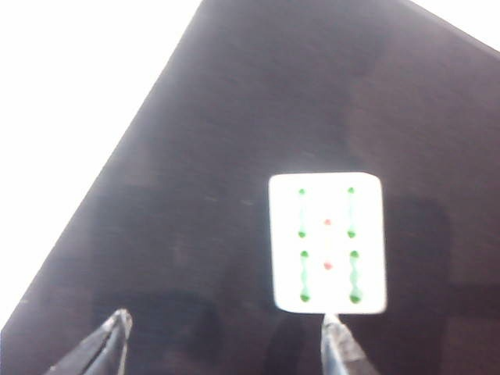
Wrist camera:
(1) Please work out how wide the lone tile is. In centimeters, please.
Solution: ~3.7 centimeters
(2) Find the depth of the lone tile. In centimeters, please.
Solution: ~11.6 centimeters
